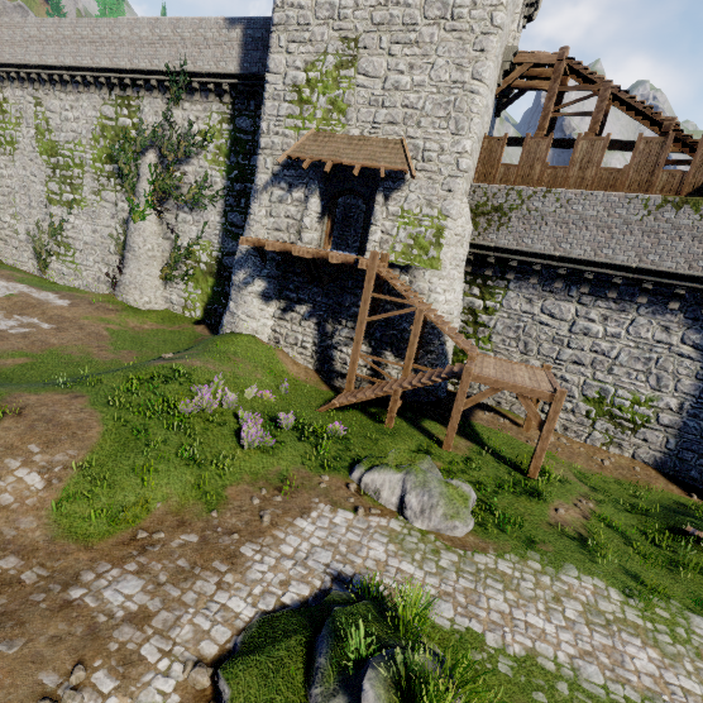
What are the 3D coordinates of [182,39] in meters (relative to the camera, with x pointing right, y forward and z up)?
(-9.24, 22.46, 16.95)

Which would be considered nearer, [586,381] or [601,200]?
[601,200]

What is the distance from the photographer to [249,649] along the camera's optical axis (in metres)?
6.35

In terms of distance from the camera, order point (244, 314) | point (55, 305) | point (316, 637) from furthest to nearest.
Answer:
point (55, 305) → point (244, 314) → point (316, 637)

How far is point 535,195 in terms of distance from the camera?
17.6 metres

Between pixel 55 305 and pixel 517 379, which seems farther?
pixel 55 305

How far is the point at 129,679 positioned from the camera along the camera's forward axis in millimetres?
5724

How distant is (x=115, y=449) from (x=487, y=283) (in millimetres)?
16572

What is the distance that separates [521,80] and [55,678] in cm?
2665

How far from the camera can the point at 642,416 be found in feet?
54.6

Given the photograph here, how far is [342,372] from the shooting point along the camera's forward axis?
19.2 meters

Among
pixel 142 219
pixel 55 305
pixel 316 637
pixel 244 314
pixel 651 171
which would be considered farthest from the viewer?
pixel 142 219

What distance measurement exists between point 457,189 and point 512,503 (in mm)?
12253

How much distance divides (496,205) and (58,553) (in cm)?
1930

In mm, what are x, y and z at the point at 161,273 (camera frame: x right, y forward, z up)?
(-12421, 26155, 5012)

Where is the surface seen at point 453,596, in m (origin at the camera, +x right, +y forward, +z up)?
(2.21, 8.68, -5.34)

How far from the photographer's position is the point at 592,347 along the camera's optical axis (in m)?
17.4

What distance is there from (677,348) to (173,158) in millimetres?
26879

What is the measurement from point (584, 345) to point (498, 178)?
8332 millimetres

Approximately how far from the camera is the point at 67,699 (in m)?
5.18

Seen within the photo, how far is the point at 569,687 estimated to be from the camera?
7.17 metres

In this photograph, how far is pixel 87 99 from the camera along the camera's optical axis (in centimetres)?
2578
